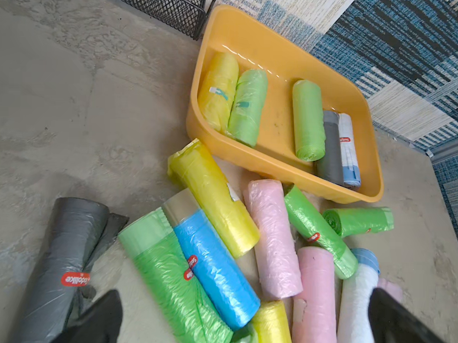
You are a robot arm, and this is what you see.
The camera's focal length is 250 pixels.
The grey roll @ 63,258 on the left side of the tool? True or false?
true
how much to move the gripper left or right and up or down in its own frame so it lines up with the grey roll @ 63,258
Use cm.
14.7 cm left, then 7.1 cm down
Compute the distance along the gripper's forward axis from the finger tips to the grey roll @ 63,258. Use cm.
8.3 cm
